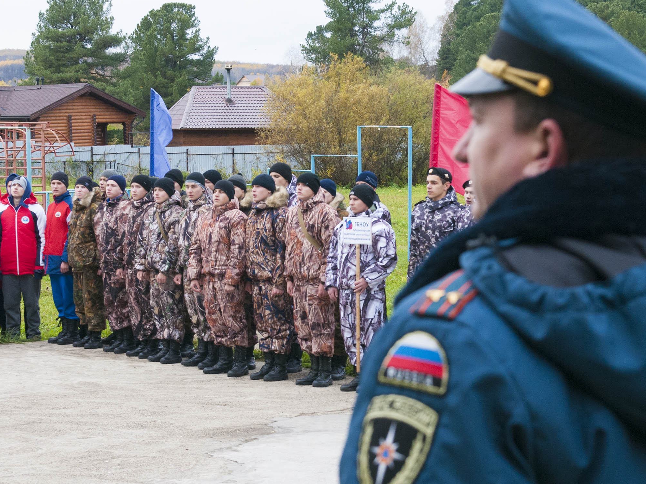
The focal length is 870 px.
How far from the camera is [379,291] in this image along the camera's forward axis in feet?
30.1

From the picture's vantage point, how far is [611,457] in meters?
1.08

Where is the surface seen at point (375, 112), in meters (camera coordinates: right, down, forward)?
(2.19, -5.37, 36.38)

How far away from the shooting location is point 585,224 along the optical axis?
3.65ft

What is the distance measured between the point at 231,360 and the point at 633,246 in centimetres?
957

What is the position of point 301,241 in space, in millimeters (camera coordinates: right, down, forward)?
(-237, -9, 9472)

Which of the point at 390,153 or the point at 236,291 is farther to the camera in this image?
the point at 390,153

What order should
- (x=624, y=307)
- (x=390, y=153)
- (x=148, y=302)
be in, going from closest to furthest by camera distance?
(x=624, y=307) < (x=148, y=302) < (x=390, y=153)

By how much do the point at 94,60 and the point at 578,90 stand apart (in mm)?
62686

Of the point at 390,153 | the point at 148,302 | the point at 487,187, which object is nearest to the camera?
the point at 487,187

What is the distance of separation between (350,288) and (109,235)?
400 cm

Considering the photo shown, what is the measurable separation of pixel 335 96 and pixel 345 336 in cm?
2731

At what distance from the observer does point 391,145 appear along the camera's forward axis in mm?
34663

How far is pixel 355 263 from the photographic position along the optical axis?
358 inches

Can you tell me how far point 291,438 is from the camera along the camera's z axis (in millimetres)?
6947

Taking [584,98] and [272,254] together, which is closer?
[584,98]

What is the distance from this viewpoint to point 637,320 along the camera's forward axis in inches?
41.3

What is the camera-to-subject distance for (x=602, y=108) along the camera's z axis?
3.87 ft

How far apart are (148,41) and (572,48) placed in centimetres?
5998

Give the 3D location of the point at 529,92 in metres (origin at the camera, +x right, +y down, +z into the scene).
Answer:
(0.28, -0.20, 1.20)

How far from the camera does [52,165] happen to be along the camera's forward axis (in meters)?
38.5

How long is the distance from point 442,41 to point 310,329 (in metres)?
68.3

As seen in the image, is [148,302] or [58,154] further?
[58,154]
